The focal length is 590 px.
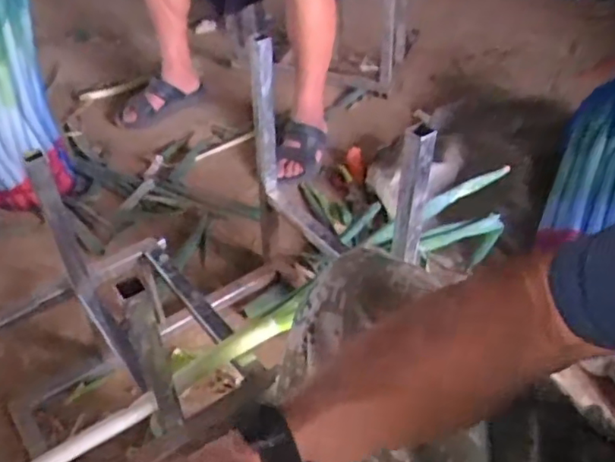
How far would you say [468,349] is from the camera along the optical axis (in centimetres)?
34.6

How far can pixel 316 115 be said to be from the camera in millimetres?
1646

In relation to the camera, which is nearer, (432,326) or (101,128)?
(432,326)

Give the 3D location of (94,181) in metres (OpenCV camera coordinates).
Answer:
(-0.532, -0.122, 1.448)

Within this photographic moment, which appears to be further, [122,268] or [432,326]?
[122,268]

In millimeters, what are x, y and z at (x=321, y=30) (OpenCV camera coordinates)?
(34, -484, 1420)

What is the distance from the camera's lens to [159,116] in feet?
5.513

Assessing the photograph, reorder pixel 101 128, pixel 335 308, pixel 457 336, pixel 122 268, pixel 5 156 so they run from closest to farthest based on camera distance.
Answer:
pixel 457 336 < pixel 335 308 < pixel 122 268 < pixel 5 156 < pixel 101 128

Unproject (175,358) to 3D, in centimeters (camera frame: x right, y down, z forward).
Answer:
(-23.3, 22.4, 102.4)

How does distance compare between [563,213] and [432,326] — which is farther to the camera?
[563,213]

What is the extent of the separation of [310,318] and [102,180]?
1073 mm

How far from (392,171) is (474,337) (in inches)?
38.98

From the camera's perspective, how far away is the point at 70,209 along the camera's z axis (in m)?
1.299

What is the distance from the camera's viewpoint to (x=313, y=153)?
57.97 inches

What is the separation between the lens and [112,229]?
1259 millimetres

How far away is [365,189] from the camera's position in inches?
54.09

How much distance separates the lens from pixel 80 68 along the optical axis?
1903 mm

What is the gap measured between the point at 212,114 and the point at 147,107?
7.35 inches

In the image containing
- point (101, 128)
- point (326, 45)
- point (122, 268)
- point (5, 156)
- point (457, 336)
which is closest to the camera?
point (457, 336)

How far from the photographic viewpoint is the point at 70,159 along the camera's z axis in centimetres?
143.9

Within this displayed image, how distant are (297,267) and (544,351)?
844 millimetres

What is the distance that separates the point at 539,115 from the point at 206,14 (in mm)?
1227

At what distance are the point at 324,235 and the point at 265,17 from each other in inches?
55.52
